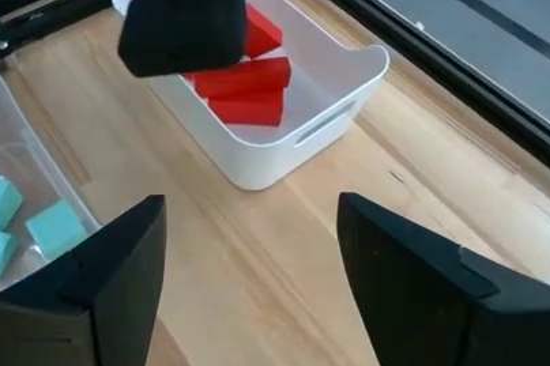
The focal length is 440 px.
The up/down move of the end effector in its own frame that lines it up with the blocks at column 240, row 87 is 3.3 cm down.
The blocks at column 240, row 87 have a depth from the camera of 35.7 cm.
